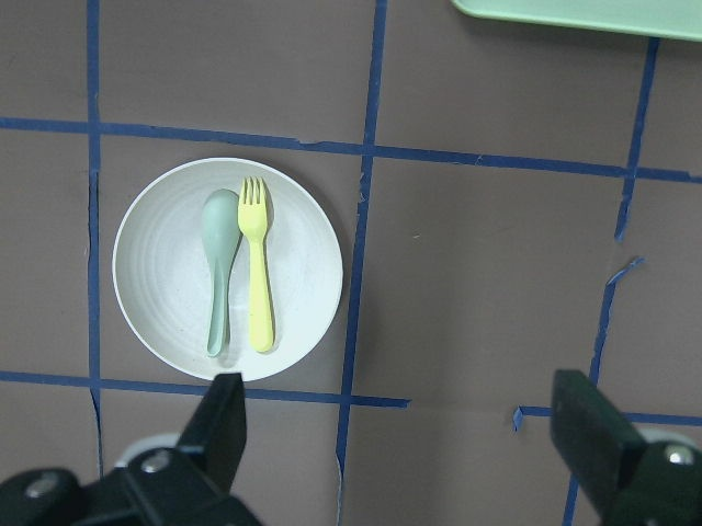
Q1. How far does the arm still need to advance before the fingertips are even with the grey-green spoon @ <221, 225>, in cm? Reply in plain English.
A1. For the fingertips to be even with the grey-green spoon @ <221, 225>, the arm must advance 28.6 cm.

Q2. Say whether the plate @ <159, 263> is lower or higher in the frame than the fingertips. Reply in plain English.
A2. The plate @ <159, 263> is higher in the frame.

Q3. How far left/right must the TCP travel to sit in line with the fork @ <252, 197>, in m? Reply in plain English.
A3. The lateral shift required before the jaws line up with the fork @ <252, 197> is 0.109 m to the left.

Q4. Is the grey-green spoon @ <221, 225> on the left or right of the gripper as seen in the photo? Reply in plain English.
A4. In the photo, the grey-green spoon @ <221, 225> is found to the left of the gripper.

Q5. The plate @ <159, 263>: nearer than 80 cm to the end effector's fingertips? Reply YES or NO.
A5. YES

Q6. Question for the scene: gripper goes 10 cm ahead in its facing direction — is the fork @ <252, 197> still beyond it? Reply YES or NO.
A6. YES

